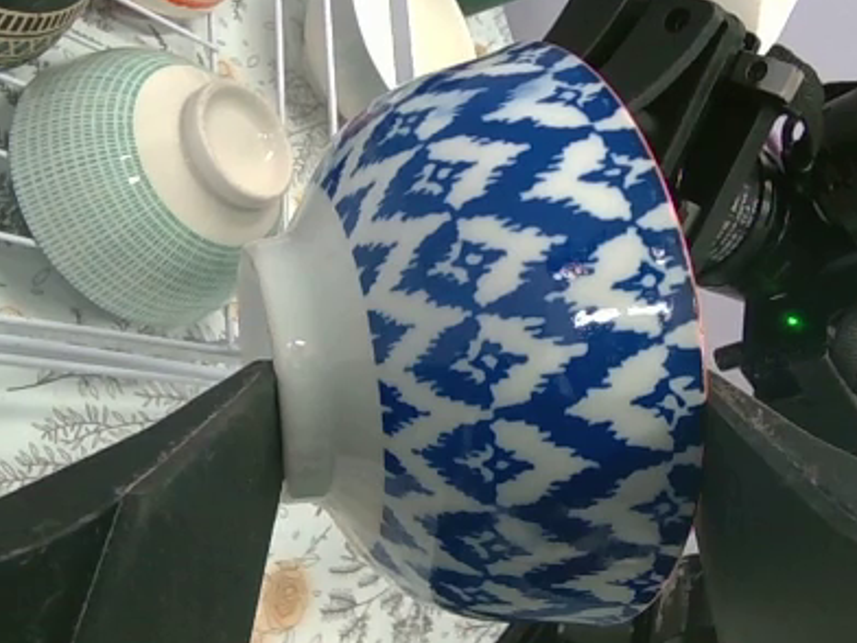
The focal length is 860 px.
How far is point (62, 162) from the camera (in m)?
0.287
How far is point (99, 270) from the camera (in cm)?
29.8
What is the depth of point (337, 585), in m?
0.105
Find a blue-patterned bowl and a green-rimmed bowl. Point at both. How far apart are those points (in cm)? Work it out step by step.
Blue-patterned bowl: at (471, 307), depth ~ 12.2 cm
Green-rimmed bowl: at (149, 165), depth ~ 29.3 cm
Offset in the image plane ~ 12.2 cm
Depth offset = 29.3 - 12.2 = 17.1 cm
Distance = sqrt(offset in the image plane**2 + depth offset**2) = sqrt(12.2**2 + 17.1**2) = 21.0 cm
